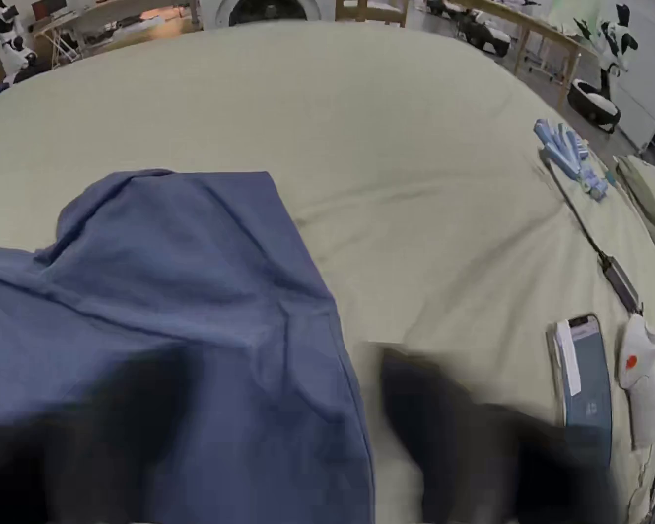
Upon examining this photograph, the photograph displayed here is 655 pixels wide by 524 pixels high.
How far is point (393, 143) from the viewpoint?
263mm

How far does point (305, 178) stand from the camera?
8.77 inches

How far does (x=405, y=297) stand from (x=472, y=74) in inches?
21.62

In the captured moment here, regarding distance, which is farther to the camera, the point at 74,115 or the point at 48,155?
the point at 74,115

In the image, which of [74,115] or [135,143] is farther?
[74,115]

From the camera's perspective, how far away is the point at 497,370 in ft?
0.502

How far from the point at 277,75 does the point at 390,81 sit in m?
0.173

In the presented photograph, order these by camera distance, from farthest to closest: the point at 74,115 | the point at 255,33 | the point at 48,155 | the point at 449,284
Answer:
the point at 255,33 > the point at 74,115 > the point at 48,155 > the point at 449,284

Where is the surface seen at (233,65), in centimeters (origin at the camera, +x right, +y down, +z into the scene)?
(-14.6, -32.3, 36.5)

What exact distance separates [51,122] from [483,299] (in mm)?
617

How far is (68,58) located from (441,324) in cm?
520.9

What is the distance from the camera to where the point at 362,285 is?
177 mm

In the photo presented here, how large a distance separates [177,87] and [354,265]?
1.210 ft

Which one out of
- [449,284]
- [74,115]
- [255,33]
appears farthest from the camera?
[255,33]

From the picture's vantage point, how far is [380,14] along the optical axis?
143.5 cm

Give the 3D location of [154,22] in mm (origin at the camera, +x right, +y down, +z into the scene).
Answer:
(-1881, -2687, 1912)

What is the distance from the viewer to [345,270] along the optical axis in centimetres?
18.1

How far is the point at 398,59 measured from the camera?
0.433m

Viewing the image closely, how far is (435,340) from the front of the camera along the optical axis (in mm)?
161

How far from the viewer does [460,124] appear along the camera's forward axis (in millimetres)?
306

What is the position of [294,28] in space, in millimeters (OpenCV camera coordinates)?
(-61, -580, 533)

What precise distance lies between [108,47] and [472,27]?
3.900 metres

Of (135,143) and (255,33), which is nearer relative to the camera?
(135,143)
